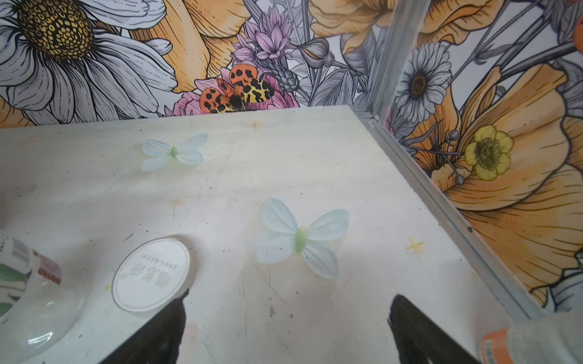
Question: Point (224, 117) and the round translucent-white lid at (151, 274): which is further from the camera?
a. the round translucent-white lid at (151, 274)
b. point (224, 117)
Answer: b.

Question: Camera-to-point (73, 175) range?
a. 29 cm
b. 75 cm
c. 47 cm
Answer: a.

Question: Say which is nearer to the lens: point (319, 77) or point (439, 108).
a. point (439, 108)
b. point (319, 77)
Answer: a.

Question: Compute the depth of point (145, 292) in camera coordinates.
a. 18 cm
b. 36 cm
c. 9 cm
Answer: a.

